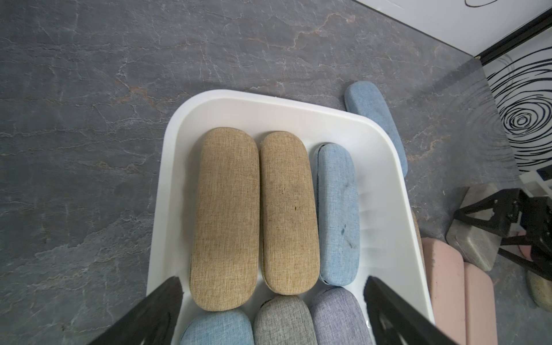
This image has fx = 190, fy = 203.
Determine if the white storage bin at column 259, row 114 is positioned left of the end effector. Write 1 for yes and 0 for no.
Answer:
1
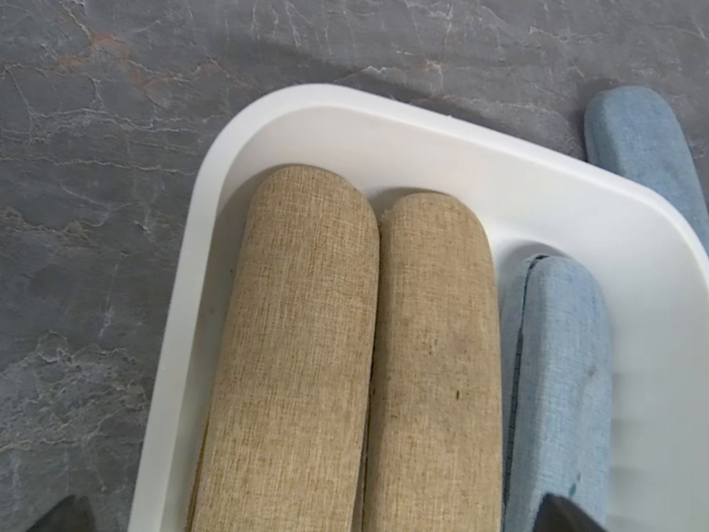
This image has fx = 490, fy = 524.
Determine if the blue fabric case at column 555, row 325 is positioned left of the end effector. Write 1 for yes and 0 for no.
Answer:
0
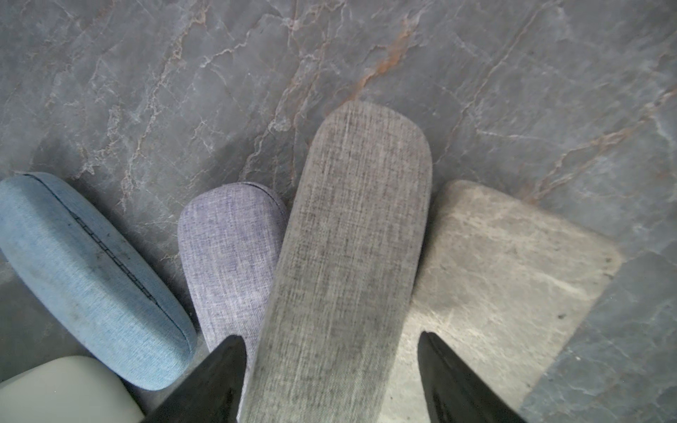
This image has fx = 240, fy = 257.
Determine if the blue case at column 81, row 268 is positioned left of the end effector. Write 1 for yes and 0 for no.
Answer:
1
